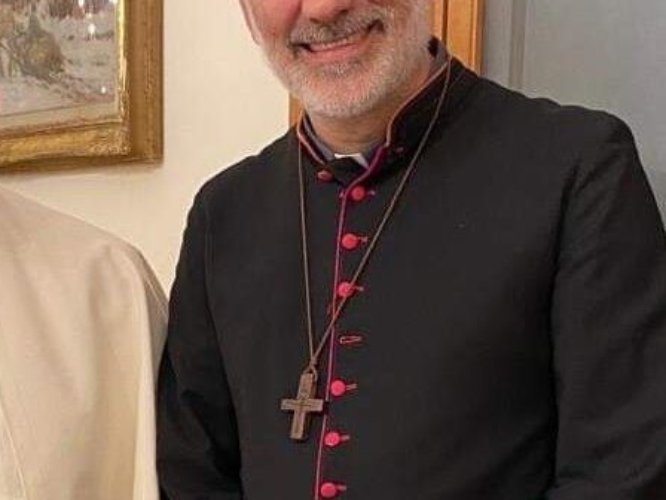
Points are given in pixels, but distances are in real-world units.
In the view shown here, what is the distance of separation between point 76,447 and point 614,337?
28.1 inches

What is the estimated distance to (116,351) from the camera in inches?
60.8

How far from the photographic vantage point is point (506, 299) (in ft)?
3.98

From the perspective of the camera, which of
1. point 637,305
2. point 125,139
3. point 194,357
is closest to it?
point 637,305

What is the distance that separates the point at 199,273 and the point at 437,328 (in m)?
0.38

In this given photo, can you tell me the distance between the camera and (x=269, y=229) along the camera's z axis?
141 centimetres

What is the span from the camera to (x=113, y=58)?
84.4 inches

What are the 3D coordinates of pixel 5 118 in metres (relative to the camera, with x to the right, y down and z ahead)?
(-0.72, -0.29, 2.42)

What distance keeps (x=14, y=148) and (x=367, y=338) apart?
1364 mm

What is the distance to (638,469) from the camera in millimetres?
1136

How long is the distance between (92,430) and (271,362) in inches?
12.1

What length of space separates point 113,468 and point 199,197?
39cm

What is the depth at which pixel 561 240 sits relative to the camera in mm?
1216

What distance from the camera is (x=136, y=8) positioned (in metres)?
2.08

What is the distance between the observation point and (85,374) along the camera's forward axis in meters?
1.49

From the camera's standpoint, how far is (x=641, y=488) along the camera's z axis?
113 cm

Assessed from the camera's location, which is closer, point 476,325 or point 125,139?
point 476,325

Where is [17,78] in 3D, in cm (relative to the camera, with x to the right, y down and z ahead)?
(-68, -37, 238)

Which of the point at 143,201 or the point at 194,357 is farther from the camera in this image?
the point at 143,201

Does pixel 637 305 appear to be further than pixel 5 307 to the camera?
No

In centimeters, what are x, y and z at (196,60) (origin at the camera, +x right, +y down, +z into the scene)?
(-25, -34, 204)

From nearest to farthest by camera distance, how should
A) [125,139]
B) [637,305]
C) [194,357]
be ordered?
[637,305]
[194,357]
[125,139]

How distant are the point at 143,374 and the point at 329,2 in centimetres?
58
